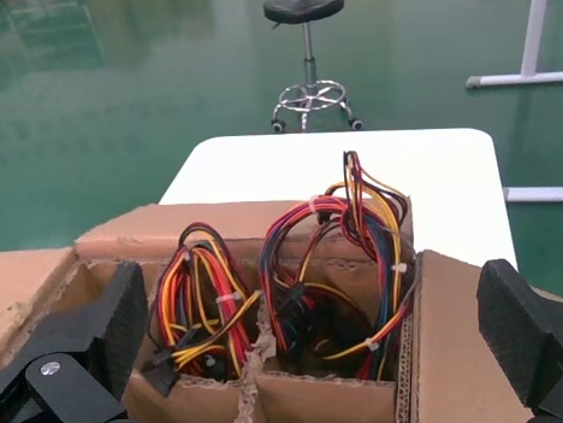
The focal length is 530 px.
- Give me the depth of the stool at (304, 9). [m]
= 1.97
- Give me the depth of the spot at (286, 379). [m]
= 0.28
- Give me the depth of the spot at (214, 346). [m]
= 0.31
